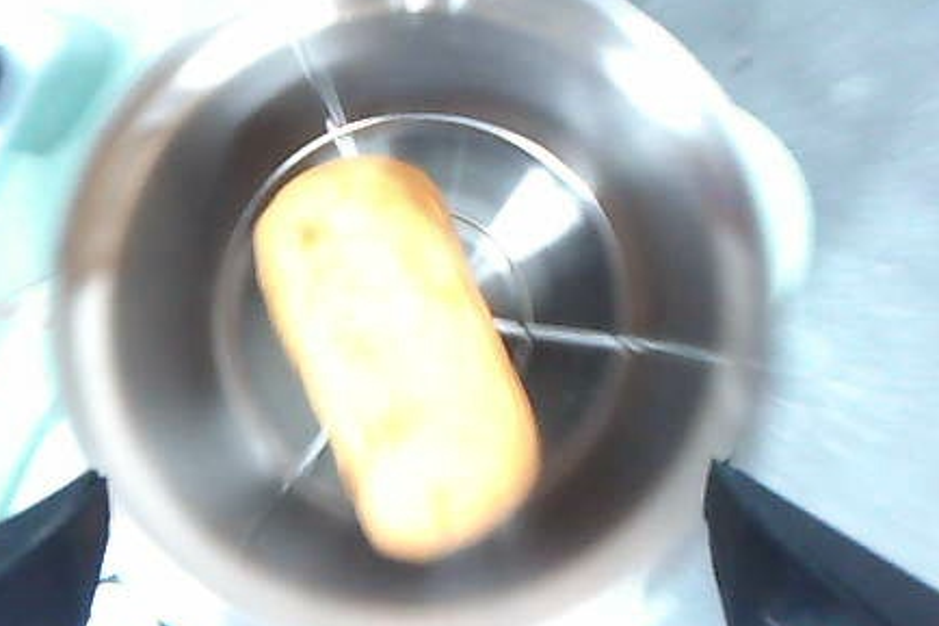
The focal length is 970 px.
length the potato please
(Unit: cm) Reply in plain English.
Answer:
Somewhere around 8.7 cm.
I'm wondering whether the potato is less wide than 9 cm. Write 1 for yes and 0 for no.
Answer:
1
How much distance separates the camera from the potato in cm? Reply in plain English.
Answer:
Looks like 20.2 cm.
